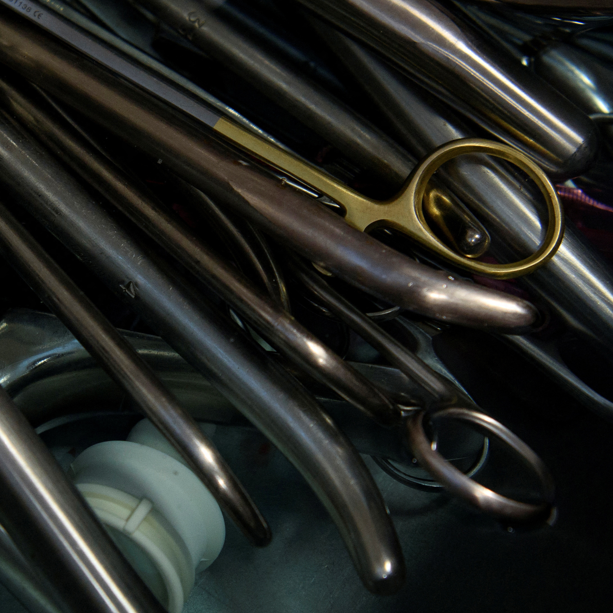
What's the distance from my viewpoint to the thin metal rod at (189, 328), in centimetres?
24.3 cm or so.
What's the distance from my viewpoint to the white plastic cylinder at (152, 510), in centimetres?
24.8 cm or so.
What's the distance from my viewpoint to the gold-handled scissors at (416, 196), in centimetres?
23.5 cm or so.
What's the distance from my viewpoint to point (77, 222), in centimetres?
24.7 cm or so.
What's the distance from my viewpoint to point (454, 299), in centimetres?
21.8 cm or so.
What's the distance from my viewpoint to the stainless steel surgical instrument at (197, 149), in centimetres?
24.0 cm or so.
